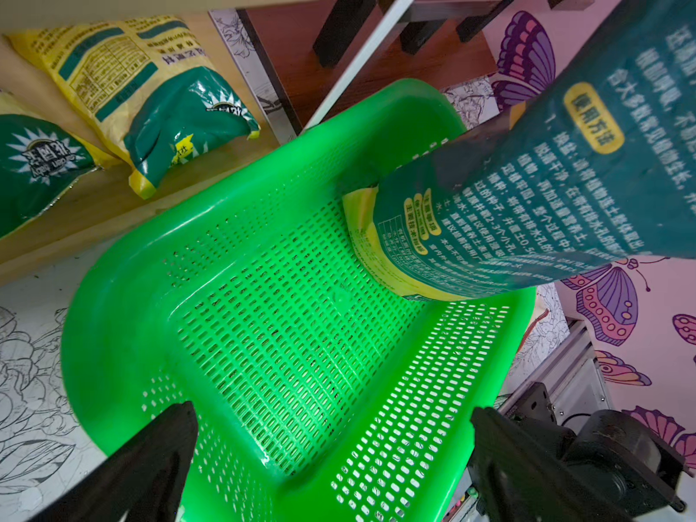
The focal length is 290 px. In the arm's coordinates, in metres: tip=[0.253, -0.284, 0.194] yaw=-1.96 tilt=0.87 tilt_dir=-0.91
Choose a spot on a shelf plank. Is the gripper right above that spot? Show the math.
Shelf plank: pixel (99, 209)
Going straight down, the gripper lands at: (225, 370)
Gap right in the picture ~ -0.096 m
Gap up in the picture ~ 0.103 m
Picture right, in the arm's axes = (cos(yaw), sin(yaw)) = (cos(-1.96), sin(-1.96)) = (-0.379, -0.925)
Picture up, in the arm's axes = (-sin(yaw), cos(yaw)) = (0.925, -0.379)
Move = gap right * picture right + gap up * picture up = -0.096 * (-0.379, -0.925) + 0.103 * (0.925, -0.379) = (0.132, 0.050) m
Target = tip + move = (0.253, -0.284) + (0.132, 0.050) = (0.385, -0.234) m
Length of the move = sqrt(0.132**2 + 0.050**2) = 0.141 m
Lined up (within 0.02 m)? 0.141 >= 0.02, so no
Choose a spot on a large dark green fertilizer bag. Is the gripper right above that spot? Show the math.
Large dark green fertilizer bag: pixel (627, 169)
Going straight down, the gripper lands at: (225, 370)
Gap right in the picture ~ 0.109 m
Gap up in the picture ~ 0.088 m
Picture right, in the arm's axes = (cos(yaw), sin(yaw)) = (cos(-1.96), sin(-1.96)) = (-0.379, -0.925)
Picture up, in the arm's axes = (-sin(yaw), cos(yaw)) = (0.925, -0.379)
Move = gap right * picture right + gap up * picture up = 0.109 * (-0.379, -0.925) + 0.088 * (0.925, -0.379) = (0.040, -0.134) m
Target = tip + move = (0.253, -0.284) + (0.040, -0.134) = (0.293, -0.418) m
Length of the move = sqrt(0.040**2 + (-0.134)**2) = 0.140 m
Lined up (within 0.02 m)? 0.140 >= 0.02, so no
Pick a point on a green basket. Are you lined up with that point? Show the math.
Green basket: pixel (229, 310)
Going straight down, the gripper lands at: (225, 370)
Gap right in the picture ~ -0.001 m
Gap up in the picture ~ 0.046 m
Picture right, in the arm's axes = (cos(yaw), sin(yaw)) = (cos(-1.96), sin(-1.96)) = (-0.379, -0.925)
Picture up, in the arm's axes = (-sin(yaw), cos(yaw)) = (0.925, -0.379)
Move = gap right * picture right + gap up * picture up = -0.001 * (-0.379, -0.925) + 0.046 * (0.925, -0.379) = (0.043, -0.017) m
Target = tip + move = (0.253, -0.284) + (0.043, -0.017) = (0.296, -0.301) m
Length of the move = sqrt(0.043**2 + (-0.017)**2) = 0.046 m
Lined up (within 0.02 m)? 0.046 >= 0.02, so no
